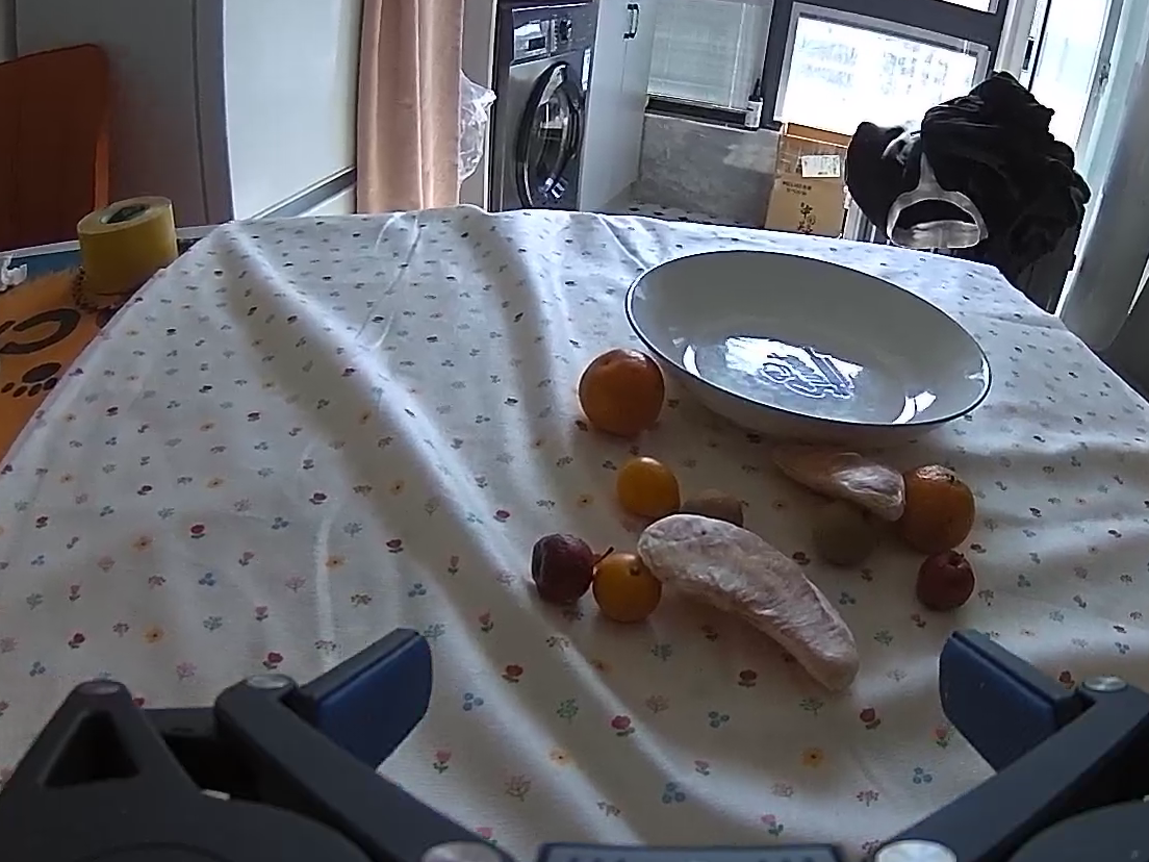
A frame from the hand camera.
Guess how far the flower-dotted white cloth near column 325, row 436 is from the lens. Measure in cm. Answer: 34.1 cm from the camera.
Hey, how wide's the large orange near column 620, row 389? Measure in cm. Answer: Roughly 4.1 cm.
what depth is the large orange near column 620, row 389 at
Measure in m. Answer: The depth is 0.360 m.
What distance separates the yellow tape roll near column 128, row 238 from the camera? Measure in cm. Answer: Depth: 43.1 cm.
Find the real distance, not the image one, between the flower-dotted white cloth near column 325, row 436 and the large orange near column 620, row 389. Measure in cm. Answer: It's about 14.5 cm.
